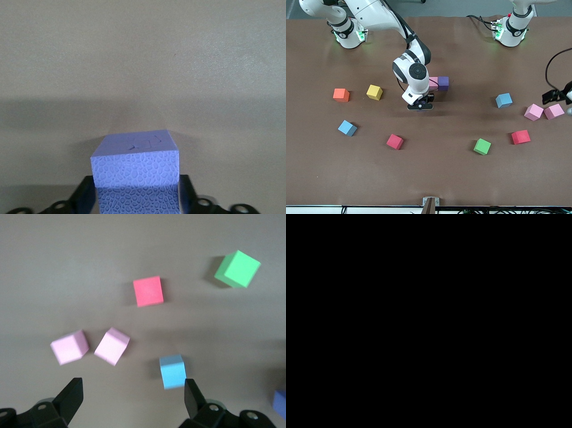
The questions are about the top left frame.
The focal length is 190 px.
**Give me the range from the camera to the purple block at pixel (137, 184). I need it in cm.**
13.2 cm

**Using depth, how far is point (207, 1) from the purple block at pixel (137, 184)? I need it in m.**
0.168 m

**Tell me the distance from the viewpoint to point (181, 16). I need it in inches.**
7.0 in

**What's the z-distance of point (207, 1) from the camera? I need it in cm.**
17.5 cm

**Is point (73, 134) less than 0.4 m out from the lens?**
yes

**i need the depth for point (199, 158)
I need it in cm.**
19.2 cm

